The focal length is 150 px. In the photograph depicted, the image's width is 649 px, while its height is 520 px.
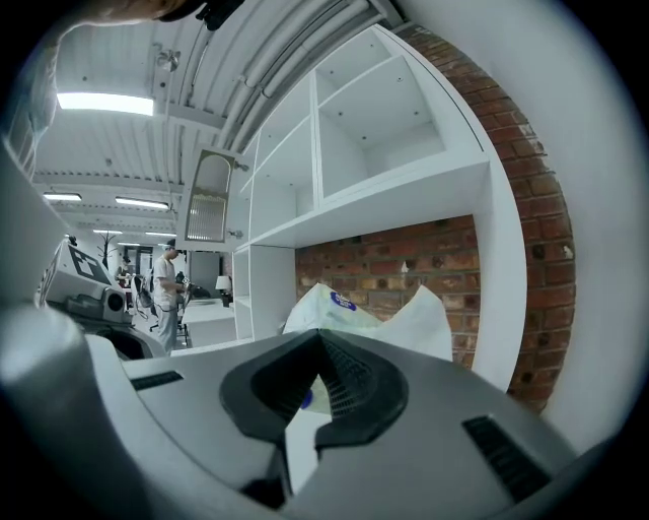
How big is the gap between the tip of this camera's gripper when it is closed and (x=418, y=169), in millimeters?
233

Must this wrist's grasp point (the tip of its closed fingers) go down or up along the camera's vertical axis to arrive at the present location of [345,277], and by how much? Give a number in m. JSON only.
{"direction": "down", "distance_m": 0.038}

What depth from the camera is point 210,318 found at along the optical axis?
3.787ft

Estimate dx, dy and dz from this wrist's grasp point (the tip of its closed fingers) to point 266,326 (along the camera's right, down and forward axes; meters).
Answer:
(-0.229, 0.247, 0.493)

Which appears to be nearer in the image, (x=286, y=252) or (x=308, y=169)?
(x=308, y=169)

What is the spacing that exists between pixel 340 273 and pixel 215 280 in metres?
2.593

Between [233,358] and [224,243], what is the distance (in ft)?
2.832

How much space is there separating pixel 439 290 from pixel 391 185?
36.9 cm

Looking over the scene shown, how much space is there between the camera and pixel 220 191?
75.6 centimetres

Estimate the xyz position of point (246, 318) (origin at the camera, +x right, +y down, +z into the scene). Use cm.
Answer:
(-42.4, 35.4, 78.7)

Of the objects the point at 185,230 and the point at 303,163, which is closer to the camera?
the point at 303,163

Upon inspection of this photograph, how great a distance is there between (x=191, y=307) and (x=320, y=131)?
2138mm

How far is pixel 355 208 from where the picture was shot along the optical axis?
281 mm

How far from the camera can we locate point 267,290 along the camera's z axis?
0.626 meters

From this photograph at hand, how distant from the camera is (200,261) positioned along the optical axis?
222.1 centimetres

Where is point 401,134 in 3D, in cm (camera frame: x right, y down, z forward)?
(26.2, -40.1, 39.6)

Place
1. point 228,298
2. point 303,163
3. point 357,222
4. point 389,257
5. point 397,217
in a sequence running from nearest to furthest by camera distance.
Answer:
point 397,217 → point 357,222 → point 389,257 → point 303,163 → point 228,298

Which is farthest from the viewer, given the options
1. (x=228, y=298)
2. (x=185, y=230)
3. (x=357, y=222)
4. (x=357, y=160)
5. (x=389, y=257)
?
(x=228, y=298)

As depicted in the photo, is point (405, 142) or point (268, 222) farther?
point (268, 222)

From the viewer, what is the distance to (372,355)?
0.071 m

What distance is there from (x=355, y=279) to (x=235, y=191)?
840mm

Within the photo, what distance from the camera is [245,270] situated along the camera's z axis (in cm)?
80.9

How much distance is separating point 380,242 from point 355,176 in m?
0.243

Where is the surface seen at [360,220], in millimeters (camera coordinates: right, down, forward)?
(94, -85, 360)

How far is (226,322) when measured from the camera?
120.0 centimetres

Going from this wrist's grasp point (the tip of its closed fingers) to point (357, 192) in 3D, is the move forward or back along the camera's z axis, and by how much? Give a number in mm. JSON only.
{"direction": "forward", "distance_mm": 138}

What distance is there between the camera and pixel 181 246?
60.4cm
